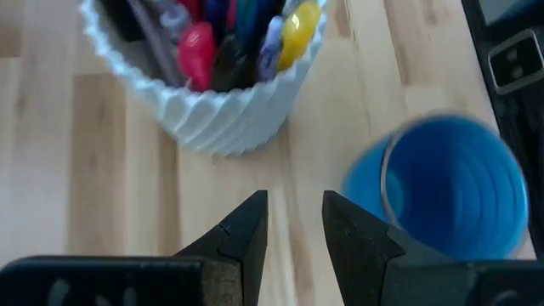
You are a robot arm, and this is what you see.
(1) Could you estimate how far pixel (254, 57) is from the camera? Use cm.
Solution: 12.3 cm
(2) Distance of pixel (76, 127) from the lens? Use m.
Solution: 0.234 m
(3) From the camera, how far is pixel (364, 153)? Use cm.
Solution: 25.9 cm
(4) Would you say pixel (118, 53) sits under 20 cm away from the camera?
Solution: yes
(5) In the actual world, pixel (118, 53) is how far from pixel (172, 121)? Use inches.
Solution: 1.8 in
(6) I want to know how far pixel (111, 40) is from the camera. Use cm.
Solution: 12.8 cm
